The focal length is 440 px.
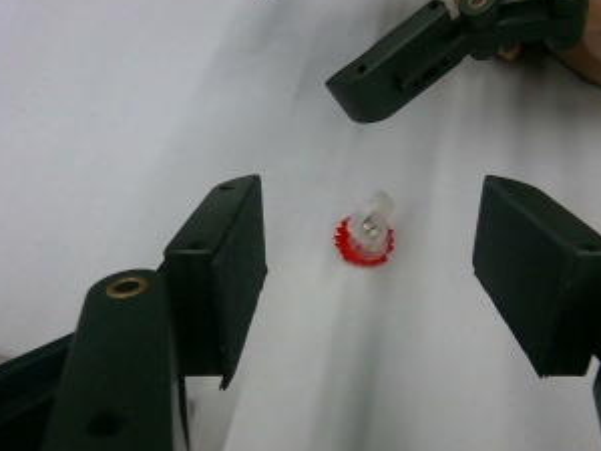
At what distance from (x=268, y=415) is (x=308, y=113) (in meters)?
0.134

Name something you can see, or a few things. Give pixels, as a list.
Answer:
- clear stub [366, 234]

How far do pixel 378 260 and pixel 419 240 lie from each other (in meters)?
0.020

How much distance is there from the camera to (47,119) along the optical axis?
8.48 inches

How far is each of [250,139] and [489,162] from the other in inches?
4.36

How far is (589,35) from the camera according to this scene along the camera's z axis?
0.170m

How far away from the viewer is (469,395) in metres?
0.149

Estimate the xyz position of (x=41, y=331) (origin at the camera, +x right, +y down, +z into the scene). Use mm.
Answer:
(-94, 39, 168)

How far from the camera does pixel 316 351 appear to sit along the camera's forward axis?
0.521 feet

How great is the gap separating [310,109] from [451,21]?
9.5 centimetres

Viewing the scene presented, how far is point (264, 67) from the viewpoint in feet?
0.743

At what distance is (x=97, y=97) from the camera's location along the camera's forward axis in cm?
22.1

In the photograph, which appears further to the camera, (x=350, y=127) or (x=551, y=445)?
(x=350, y=127)

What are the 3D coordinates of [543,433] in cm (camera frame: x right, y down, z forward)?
(8.3, 7.2, 14.1)

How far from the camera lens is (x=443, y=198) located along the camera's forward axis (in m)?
0.186

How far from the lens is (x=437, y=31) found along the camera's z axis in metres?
0.125

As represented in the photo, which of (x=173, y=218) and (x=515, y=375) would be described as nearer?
(x=515, y=375)

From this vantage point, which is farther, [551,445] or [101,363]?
[551,445]
